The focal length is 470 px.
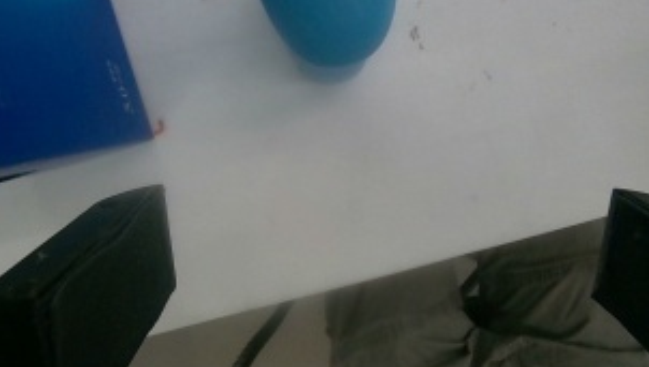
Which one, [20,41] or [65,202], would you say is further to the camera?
[65,202]

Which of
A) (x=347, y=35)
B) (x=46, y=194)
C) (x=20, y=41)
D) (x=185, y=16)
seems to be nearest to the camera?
(x=347, y=35)

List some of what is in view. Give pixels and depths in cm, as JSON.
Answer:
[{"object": "blue box", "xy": [41, 43], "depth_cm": 21.8}]

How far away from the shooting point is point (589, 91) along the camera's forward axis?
1.063 ft

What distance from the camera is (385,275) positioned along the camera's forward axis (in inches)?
13.68

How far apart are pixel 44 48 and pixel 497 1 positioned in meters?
0.27

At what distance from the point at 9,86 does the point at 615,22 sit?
1.185 ft

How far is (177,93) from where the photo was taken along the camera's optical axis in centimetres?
32.4

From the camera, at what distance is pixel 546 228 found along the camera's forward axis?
1.119ft

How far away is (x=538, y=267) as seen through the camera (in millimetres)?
468

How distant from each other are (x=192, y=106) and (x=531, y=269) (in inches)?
14.32

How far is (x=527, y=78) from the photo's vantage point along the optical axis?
0.32 metres

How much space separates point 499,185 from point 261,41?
198mm

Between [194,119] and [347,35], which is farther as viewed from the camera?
[194,119]

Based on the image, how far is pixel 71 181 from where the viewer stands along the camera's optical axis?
33.4 cm

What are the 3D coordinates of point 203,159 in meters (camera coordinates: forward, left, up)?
(0.332, 0.086, 0.017)

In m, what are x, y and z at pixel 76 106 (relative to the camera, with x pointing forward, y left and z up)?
(0.237, 0.126, 0.039)

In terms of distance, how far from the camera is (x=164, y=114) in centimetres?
32.6
